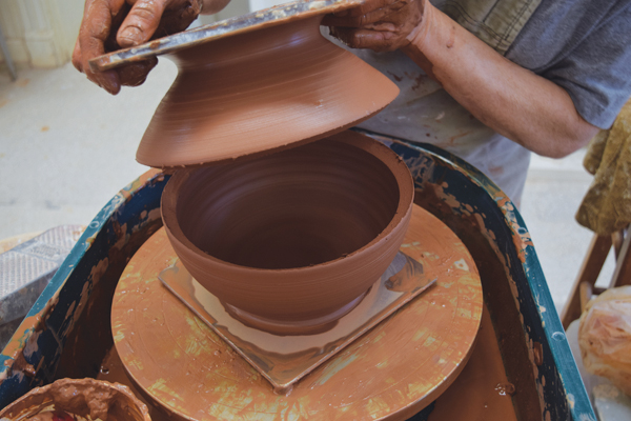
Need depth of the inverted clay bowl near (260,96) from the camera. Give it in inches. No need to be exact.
16 inches
